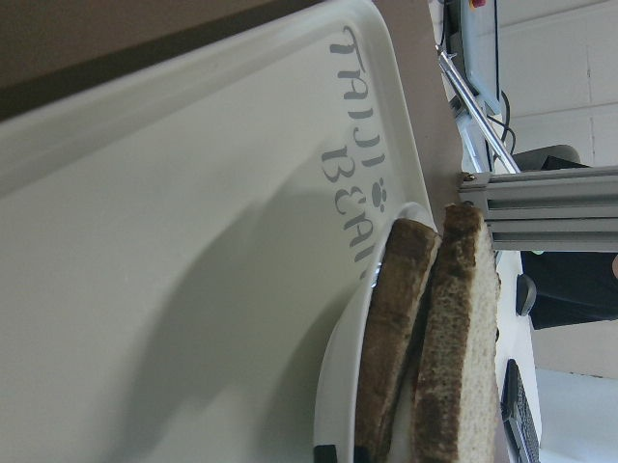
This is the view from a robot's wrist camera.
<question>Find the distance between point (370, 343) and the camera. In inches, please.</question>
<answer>Roughly 6 inches</answer>
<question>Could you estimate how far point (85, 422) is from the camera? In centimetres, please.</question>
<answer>Roughly 12 centimetres</answer>
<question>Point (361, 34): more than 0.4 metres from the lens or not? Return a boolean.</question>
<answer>False</answer>
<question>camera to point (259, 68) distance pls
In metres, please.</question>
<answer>Roughly 0.18 metres</answer>
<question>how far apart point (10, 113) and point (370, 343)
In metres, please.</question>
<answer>Roughly 0.12 metres</answer>
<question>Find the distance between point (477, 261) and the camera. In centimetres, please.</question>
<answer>Roughly 16 centimetres</answer>
